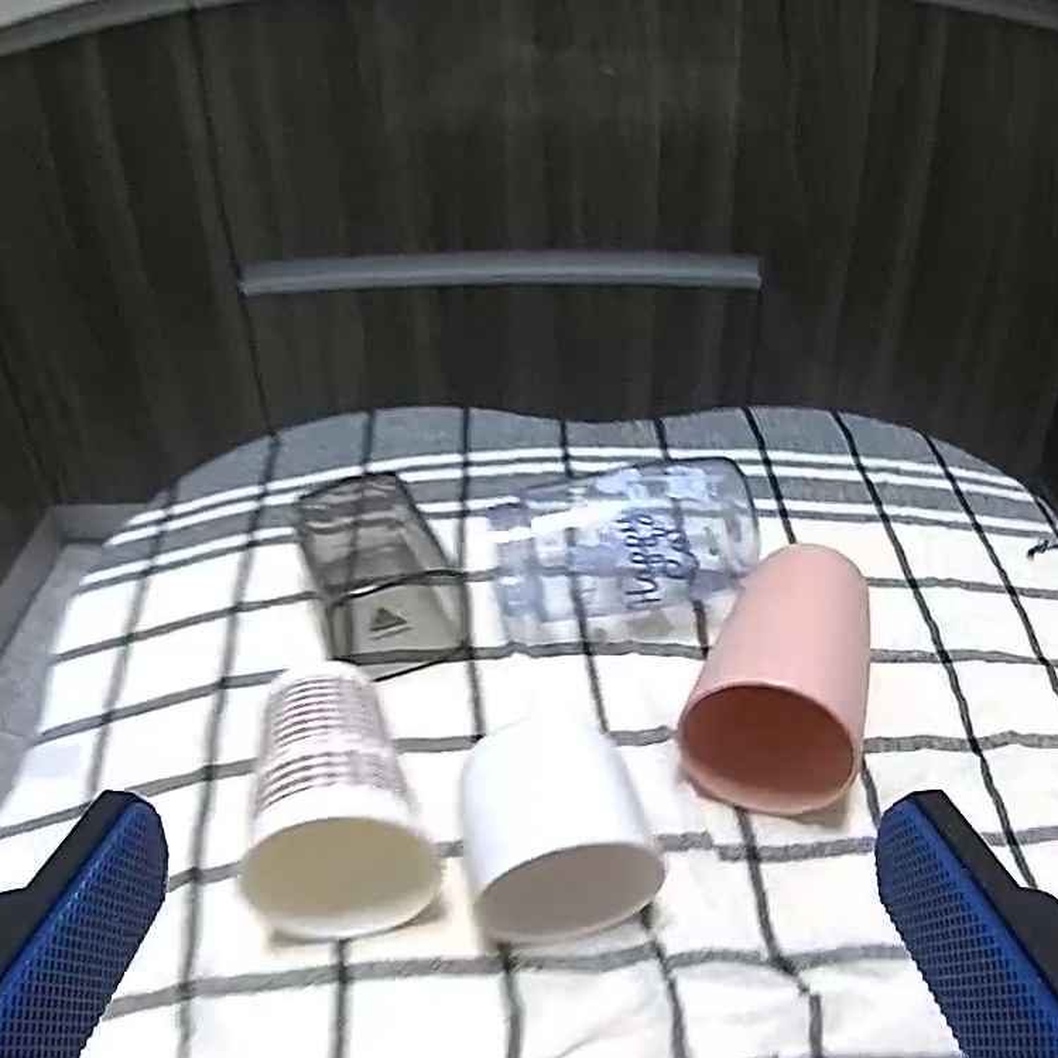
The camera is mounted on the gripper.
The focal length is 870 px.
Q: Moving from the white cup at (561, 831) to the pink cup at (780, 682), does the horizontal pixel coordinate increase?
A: yes
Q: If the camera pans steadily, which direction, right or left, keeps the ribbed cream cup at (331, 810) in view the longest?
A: left
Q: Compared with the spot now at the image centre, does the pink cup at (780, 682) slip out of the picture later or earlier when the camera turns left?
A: earlier
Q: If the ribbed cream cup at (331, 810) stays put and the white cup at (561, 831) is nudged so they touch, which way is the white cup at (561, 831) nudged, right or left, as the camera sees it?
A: left
